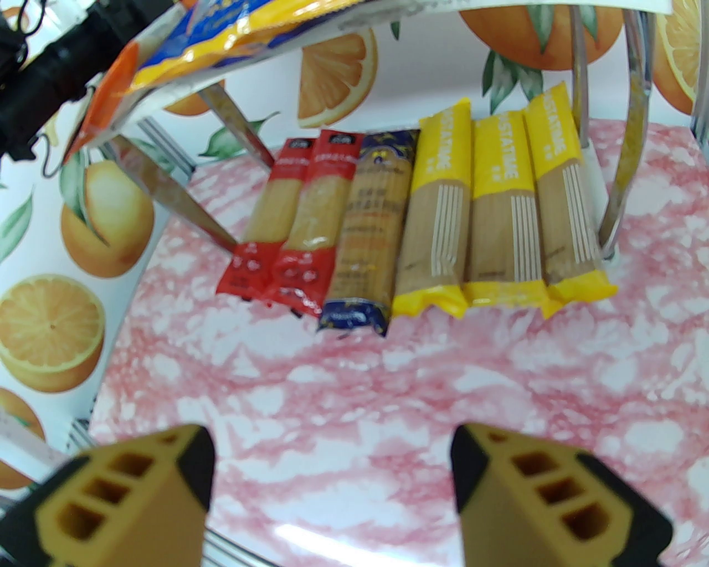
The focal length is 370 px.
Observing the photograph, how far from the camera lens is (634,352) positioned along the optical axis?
284mm

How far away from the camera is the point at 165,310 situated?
25.69 inches

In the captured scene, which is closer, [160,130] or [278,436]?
[278,436]

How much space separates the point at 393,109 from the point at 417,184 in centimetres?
28.3

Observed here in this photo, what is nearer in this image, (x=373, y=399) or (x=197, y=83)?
(x=197, y=83)

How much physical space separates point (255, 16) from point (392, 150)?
32.3cm

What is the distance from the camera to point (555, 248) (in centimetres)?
29.4

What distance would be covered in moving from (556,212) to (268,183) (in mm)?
384

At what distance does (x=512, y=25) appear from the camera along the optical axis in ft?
1.27

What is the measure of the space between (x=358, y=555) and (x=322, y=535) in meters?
0.05

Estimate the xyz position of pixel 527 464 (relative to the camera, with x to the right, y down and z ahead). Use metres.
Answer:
(0.047, 0.047, 0.070)

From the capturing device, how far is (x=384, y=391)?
404mm

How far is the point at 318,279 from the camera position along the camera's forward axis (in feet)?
1.33

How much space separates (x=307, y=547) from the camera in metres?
0.34

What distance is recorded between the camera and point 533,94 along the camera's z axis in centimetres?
48.0

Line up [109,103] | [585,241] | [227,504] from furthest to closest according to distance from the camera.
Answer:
[227,504]
[585,241]
[109,103]

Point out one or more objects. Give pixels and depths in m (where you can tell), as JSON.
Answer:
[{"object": "shelf", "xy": [634, 100]}, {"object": "counter", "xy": [388, 388], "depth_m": 0.403}]

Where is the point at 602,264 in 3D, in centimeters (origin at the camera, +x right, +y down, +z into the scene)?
(23.3, -0.3, 25.1)
